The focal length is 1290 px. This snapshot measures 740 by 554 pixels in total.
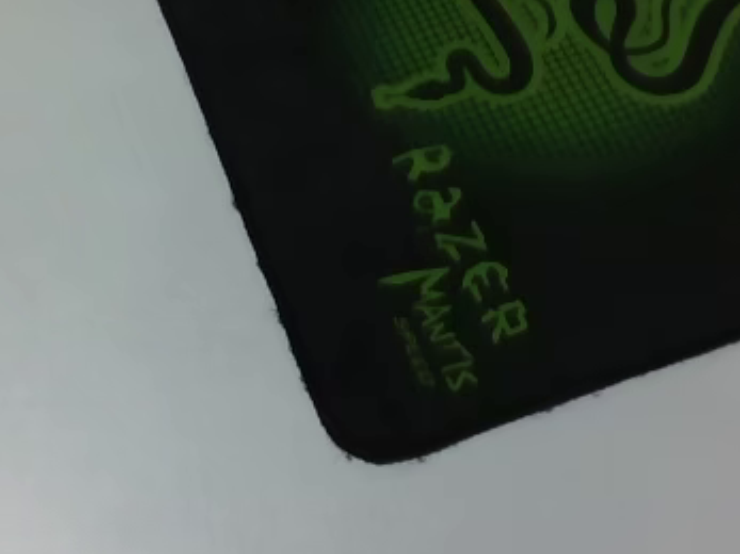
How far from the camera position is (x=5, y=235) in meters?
0.41

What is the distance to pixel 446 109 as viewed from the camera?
0.42 m

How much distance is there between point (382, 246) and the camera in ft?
1.31

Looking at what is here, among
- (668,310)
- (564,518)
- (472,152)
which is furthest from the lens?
(472,152)

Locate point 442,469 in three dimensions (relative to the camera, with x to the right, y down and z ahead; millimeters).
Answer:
(20, 54, 369)

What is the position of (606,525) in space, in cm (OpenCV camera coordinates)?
(6.4, 6.7, 36.1)

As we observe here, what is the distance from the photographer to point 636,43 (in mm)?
434

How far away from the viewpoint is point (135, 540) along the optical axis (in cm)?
36.1

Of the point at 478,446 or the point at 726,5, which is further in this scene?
the point at 726,5

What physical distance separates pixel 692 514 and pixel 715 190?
10.4 centimetres

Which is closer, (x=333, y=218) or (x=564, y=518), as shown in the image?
(x=564, y=518)

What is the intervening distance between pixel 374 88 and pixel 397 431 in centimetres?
12.1

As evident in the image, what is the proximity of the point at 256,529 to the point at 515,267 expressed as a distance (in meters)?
0.11

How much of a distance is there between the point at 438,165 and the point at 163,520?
140 millimetres

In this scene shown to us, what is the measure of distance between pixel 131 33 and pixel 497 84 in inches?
5.05

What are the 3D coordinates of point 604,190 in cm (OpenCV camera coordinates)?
(7.3, -2.7, 40.8)

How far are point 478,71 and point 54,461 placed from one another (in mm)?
185

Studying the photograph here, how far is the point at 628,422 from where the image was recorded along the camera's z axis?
37.5 cm

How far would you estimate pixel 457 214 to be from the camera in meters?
0.41

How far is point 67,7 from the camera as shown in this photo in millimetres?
449

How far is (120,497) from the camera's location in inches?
14.43

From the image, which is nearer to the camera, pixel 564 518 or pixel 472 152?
pixel 564 518

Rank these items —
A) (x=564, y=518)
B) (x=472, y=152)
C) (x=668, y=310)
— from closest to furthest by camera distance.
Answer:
1. (x=564, y=518)
2. (x=668, y=310)
3. (x=472, y=152)
